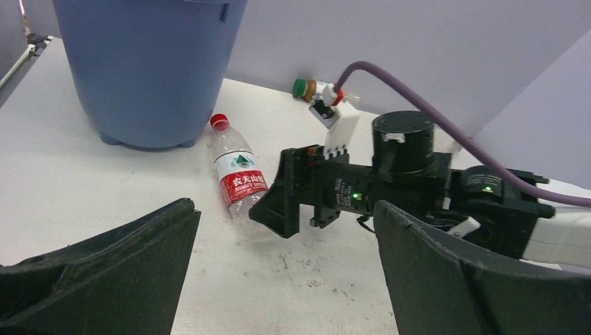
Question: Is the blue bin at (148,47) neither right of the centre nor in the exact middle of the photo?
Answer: yes

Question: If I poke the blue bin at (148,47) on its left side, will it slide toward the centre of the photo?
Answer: yes

